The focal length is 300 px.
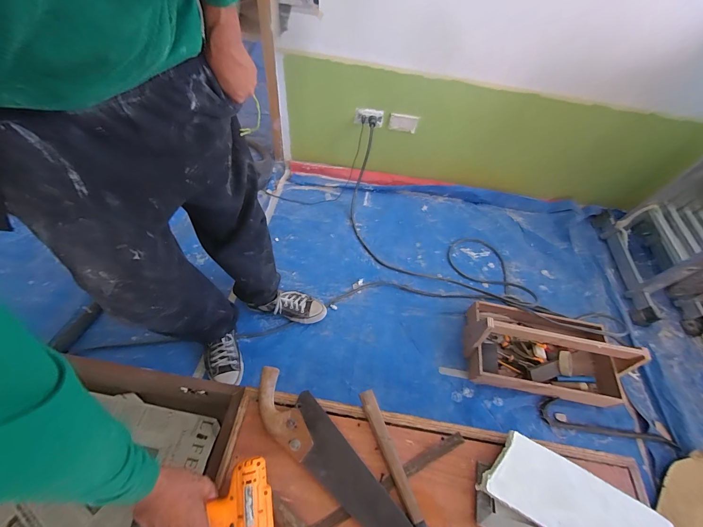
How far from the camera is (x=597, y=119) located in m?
1.115

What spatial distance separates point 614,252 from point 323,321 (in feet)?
4.309

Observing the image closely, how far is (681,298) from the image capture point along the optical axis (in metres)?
1.180

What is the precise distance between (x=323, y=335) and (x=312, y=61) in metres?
1.105

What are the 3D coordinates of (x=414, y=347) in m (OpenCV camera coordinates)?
(0.218, 0.293, 1.063)

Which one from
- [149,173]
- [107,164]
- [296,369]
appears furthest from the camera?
[296,369]

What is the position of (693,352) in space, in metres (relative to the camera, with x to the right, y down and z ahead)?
(1.278, 0.333, 1.139)

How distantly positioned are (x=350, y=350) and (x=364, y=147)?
2.820 ft

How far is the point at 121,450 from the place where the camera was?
34.8 centimetres

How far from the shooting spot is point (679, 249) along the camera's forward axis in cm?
114.3

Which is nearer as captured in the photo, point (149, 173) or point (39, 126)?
point (39, 126)

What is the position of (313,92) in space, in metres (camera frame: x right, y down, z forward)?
(-0.166, -0.744, 1.327)

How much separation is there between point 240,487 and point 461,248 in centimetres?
116.4

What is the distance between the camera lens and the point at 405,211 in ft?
4.700

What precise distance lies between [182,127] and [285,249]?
0.719m

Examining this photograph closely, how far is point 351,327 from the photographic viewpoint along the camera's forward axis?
1084 millimetres

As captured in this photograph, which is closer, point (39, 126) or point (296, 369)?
point (39, 126)

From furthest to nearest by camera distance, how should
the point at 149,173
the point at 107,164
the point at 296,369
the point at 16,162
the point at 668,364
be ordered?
the point at 668,364
the point at 296,369
the point at 149,173
the point at 107,164
the point at 16,162

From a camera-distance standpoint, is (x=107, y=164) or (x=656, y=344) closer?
(x=107, y=164)

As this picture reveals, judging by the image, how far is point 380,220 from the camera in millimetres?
1398

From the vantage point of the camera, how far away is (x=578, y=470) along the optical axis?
0.591 metres

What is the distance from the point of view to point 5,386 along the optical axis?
0.231 metres

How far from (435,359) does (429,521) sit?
539 mm
